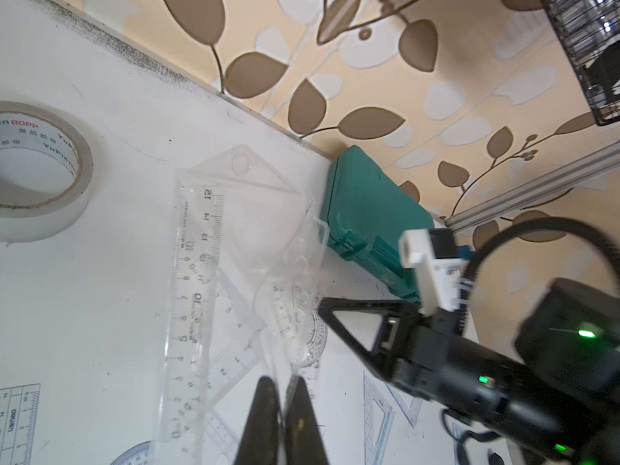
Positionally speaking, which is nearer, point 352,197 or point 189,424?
point 189,424

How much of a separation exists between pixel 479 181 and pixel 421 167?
0.525ft

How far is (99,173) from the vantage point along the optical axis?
277mm

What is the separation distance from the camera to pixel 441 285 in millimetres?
278

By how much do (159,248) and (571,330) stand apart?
13.68 inches

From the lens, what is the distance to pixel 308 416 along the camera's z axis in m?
0.076

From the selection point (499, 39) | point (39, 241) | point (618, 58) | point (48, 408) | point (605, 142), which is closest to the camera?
point (48, 408)

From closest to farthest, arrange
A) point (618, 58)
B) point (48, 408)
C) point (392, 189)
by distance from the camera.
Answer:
point (48, 408)
point (618, 58)
point (392, 189)

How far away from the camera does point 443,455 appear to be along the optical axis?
1.508 feet

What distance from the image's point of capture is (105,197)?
273 millimetres

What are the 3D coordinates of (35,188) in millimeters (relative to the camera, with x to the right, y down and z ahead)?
(-247, -37, 235)

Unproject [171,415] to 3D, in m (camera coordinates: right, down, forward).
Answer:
(-0.123, 0.151, 0.247)

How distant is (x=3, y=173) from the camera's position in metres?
0.224

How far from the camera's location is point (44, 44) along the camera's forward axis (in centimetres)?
28.6

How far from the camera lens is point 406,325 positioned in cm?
26.8

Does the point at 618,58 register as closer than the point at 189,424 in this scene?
No

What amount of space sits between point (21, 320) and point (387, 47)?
509mm

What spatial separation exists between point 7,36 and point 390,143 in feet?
1.859

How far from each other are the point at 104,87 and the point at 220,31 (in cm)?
16.9

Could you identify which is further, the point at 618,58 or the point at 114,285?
the point at 618,58

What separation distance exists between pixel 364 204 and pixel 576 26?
0.277 metres

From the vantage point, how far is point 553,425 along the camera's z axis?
23.7 centimetres

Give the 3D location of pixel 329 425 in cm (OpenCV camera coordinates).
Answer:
(2.0, 21.3, 34.8)
